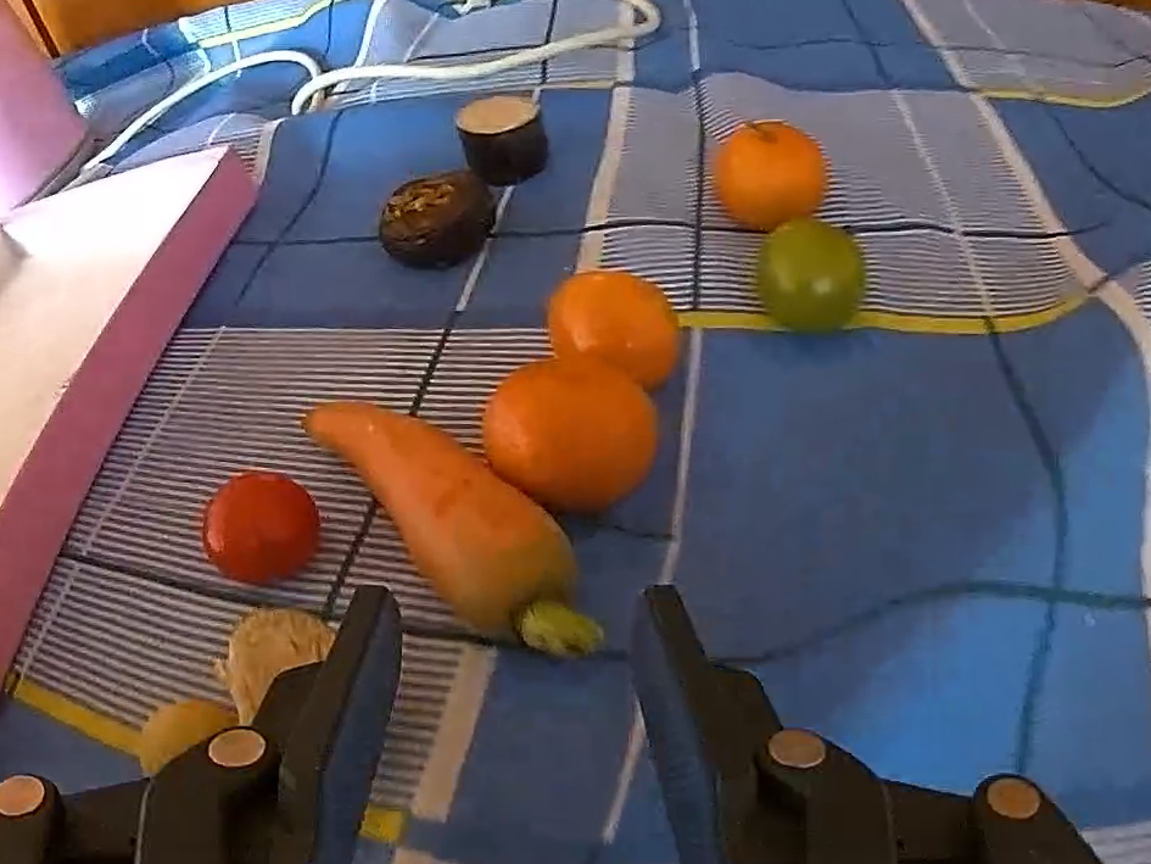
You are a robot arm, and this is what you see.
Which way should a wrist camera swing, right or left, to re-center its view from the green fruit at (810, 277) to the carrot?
left
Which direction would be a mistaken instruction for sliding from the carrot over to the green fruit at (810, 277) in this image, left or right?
left
